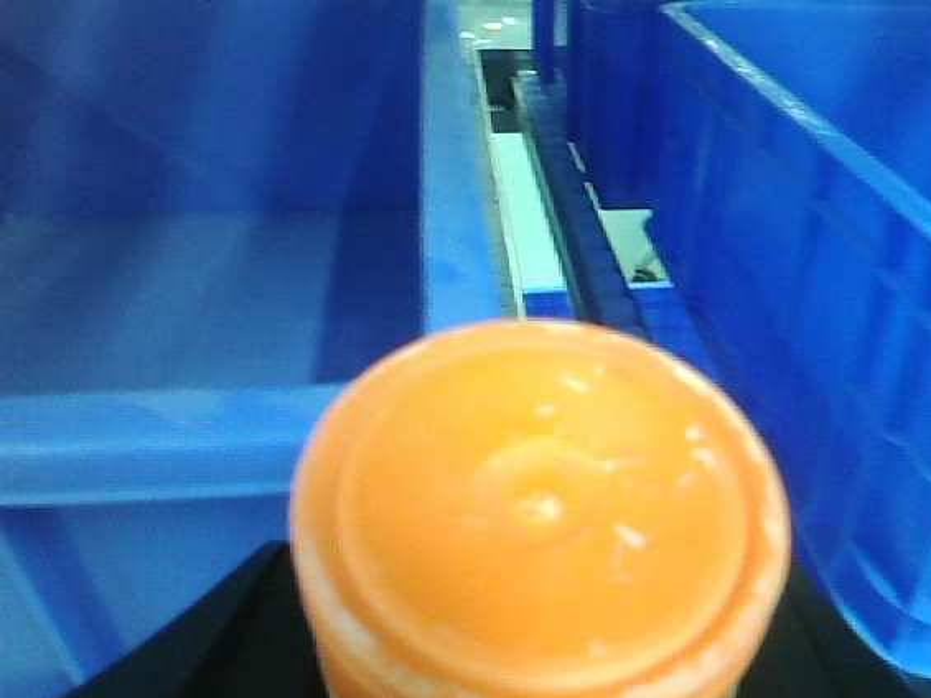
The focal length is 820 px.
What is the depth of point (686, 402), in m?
0.086
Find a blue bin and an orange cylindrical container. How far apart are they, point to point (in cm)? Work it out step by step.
Blue bin: at (247, 206), depth ≈ 56.9 cm
Orange cylindrical container: at (544, 530), depth ≈ 7.6 cm
Offset across the image ≈ 21.8 cm
Depth offset = 56.9 - 7.6 = 49.3 cm
Distance = √(offset across the image² + depth offset²) = √(21.8² + 49.3²) = 53.9 cm
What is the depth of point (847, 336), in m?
0.302
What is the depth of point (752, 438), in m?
0.086
